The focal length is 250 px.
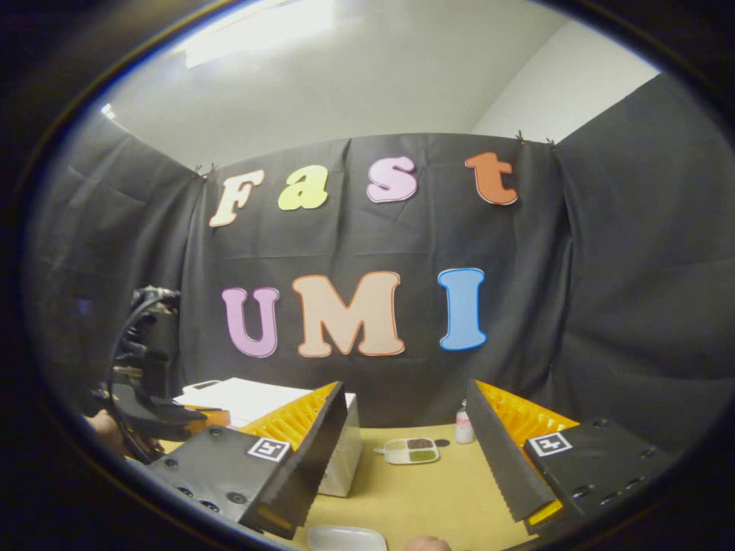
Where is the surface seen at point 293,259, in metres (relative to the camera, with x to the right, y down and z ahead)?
(-0.280, -0.070, 0.893)

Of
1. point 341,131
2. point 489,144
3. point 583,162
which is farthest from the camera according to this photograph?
point 341,131

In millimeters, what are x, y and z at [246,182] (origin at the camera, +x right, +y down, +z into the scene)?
(-600, -503, 1006)

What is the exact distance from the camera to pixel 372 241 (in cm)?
86.3

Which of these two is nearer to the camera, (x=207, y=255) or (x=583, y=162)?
(x=583, y=162)

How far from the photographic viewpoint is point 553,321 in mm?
715

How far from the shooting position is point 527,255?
2.509 feet

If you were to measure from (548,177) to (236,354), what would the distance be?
1587mm

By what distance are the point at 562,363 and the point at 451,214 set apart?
80.0cm

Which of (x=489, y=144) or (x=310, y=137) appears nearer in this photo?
(x=489, y=144)

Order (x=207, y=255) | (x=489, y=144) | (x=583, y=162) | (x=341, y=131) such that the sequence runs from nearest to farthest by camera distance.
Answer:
(x=583, y=162)
(x=489, y=144)
(x=207, y=255)
(x=341, y=131)

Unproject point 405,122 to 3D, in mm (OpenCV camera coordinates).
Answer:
(304, -1710, 1952)

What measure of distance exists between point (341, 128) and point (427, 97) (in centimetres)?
92.8

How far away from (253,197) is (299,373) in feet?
2.851

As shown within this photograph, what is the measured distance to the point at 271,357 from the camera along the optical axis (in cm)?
85.2

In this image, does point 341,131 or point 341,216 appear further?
point 341,131

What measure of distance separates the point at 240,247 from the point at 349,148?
2.222 feet

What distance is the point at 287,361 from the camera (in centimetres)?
84.3

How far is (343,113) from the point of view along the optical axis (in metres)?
1.854

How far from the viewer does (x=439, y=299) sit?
31.98 inches

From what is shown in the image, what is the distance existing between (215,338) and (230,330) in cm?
11.3

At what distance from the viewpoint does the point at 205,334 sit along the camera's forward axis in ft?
3.008

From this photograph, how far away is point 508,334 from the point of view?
747 millimetres
